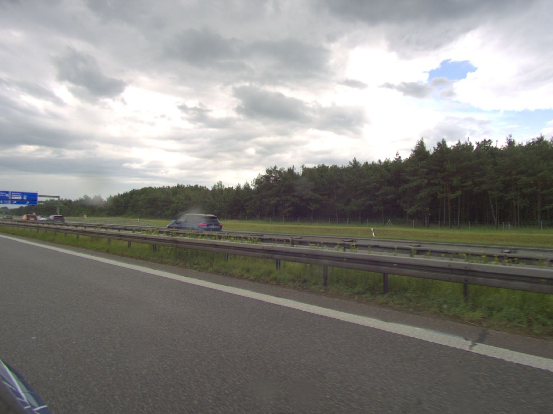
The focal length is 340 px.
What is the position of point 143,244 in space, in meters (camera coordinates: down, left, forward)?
(1.48, 5.35, 14.08)

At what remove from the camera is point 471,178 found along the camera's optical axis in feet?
153

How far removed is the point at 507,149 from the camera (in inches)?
1729

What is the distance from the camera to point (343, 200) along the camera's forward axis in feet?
196

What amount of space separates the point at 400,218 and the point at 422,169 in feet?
39.7

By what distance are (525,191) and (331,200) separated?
28863mm

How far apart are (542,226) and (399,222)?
19.9 m

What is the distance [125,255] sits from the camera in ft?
38.1

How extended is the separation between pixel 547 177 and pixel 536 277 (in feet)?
145

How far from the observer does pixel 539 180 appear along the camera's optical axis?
40542mm

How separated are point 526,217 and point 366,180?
25.4 metres

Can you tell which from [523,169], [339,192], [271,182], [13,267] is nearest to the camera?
[13,267]

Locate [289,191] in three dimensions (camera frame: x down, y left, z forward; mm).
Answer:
(-2963, -2649, 68995)

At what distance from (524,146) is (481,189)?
12.1 meters

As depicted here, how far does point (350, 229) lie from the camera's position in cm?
4411

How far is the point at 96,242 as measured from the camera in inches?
628

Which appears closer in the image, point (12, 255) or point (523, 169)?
point (12, 255)

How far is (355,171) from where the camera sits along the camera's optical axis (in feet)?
186

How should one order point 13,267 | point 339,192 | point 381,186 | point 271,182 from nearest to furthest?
1. point 13,267
2. point 381,186
3. point 339,192
4. point 271,182

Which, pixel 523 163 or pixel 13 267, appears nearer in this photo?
pixel 13 267

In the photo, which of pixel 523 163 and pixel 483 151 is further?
pixel 483 151

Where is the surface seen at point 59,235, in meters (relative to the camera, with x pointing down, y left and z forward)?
(1.56, 12.30, 19.99)

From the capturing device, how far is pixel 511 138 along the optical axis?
161 feet
